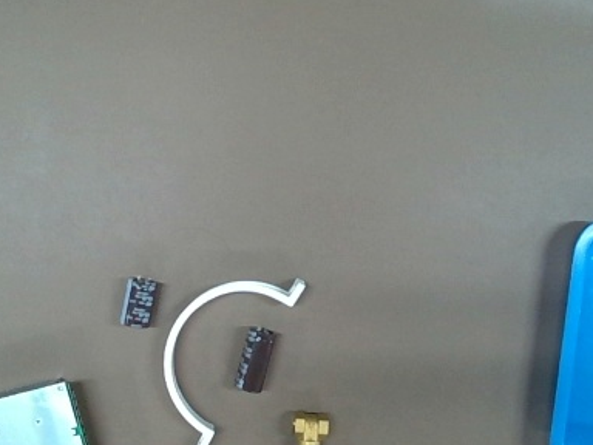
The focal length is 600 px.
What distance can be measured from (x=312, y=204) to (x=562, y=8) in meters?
0.324

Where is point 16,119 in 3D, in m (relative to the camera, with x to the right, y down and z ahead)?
(-0.282, -0.104, 0.588)

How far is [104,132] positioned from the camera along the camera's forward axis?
0.597 m

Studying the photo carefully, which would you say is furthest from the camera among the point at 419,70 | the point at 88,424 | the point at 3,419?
the point at 419,70

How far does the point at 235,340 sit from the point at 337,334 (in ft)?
0.345

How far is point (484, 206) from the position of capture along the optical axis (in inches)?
25.05

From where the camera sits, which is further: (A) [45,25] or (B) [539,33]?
(B) [539,33]

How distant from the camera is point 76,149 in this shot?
1.947ft

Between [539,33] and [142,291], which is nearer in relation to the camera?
[142,291]

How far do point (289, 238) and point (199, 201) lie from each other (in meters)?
0.098

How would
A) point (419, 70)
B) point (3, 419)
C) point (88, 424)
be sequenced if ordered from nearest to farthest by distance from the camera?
1. point (3, 419)
2. point (88, 424)
3. point (419, 70)

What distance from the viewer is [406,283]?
62.6 cm

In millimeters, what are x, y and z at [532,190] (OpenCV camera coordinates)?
(241, -31, 642)

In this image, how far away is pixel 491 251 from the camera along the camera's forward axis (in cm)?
63.6

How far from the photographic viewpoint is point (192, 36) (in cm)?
60.9

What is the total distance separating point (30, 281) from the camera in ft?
1.918

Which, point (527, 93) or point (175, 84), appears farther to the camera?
point (527, 93)

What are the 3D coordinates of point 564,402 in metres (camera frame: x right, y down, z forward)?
(0.266, 0.180, 0.607)

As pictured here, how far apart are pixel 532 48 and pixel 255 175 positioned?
0.311 metres

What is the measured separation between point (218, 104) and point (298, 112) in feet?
0.267

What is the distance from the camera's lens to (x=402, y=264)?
626mm

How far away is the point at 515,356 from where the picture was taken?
0.636 metres

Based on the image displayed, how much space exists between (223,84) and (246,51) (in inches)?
1.57
